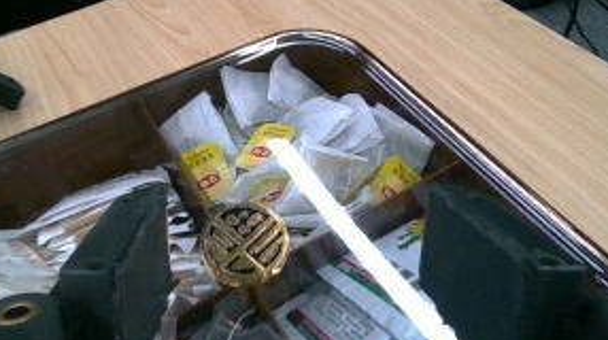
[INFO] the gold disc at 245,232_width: 3.3 centimetres
